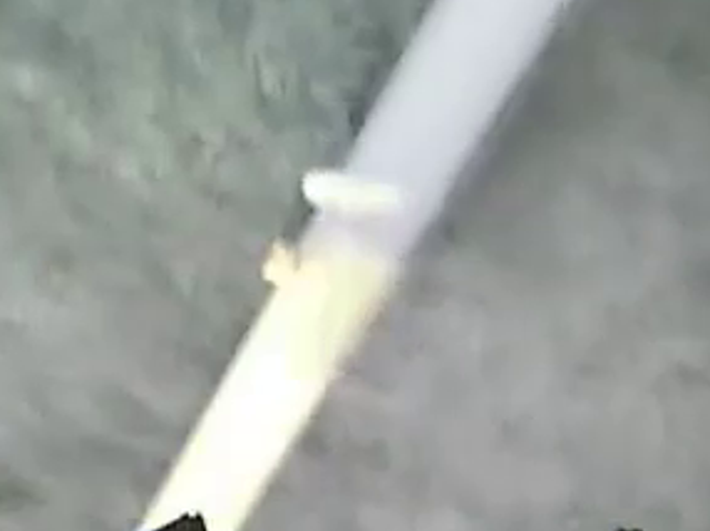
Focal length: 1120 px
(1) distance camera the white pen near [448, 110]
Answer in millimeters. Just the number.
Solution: 140
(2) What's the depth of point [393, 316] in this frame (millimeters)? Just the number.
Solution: 152
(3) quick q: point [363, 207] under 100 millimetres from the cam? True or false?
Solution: False
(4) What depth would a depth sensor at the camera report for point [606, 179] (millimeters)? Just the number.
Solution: 144
